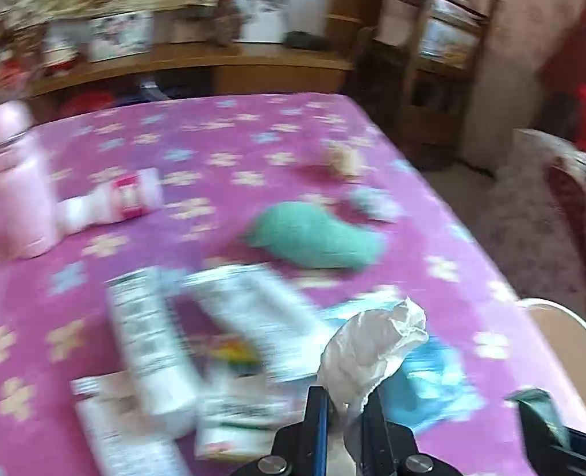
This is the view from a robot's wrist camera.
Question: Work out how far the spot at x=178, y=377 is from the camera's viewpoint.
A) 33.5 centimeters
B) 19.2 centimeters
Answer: B

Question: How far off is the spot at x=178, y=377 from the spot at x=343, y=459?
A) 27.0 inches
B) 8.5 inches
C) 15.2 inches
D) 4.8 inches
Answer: D

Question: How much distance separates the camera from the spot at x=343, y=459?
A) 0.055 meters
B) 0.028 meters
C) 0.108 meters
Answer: C

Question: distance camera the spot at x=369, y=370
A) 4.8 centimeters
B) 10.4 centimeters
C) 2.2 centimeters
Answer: B

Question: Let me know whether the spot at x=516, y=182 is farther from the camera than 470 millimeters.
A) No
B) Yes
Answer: B

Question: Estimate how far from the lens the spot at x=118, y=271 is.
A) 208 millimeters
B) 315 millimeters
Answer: B

